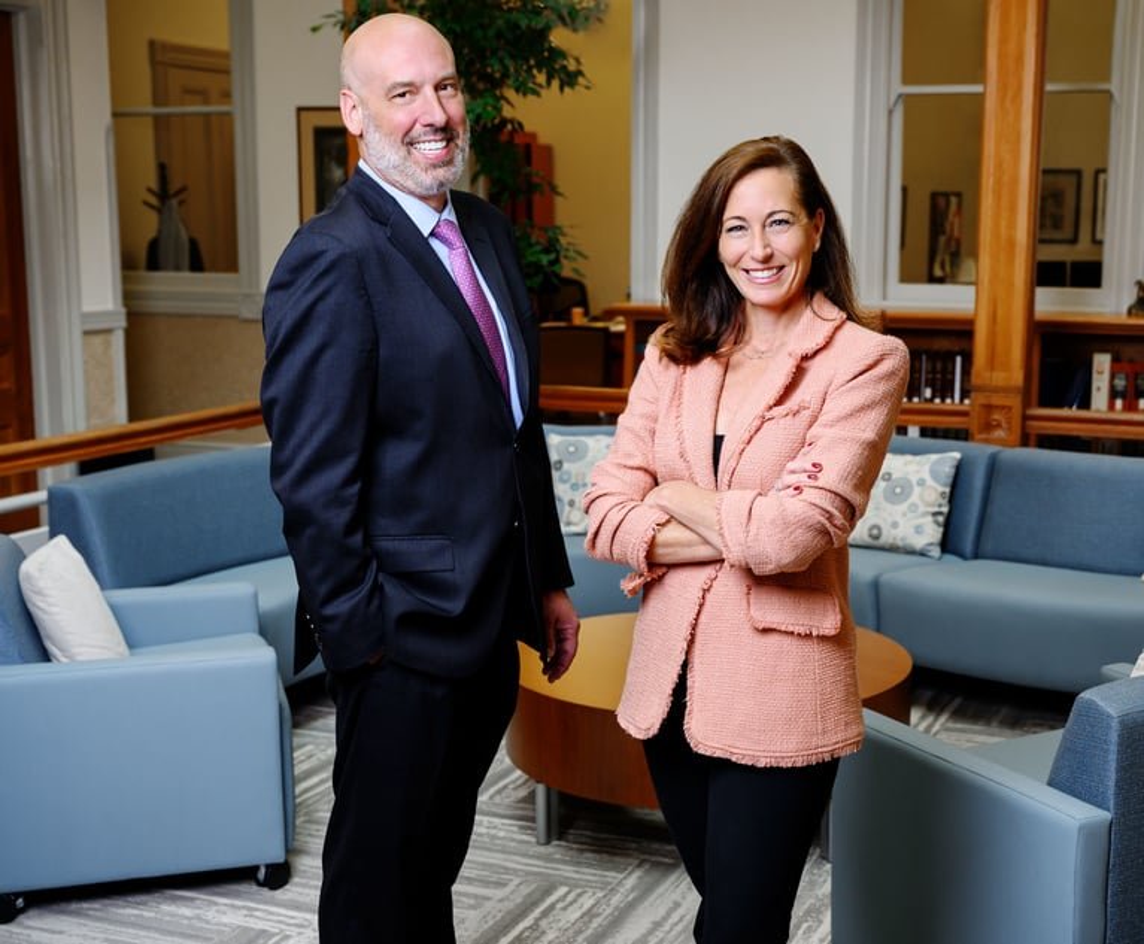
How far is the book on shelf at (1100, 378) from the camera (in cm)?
666.0
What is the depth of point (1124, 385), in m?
6.629
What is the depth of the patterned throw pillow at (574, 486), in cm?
584.0
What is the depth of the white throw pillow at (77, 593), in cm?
371.9
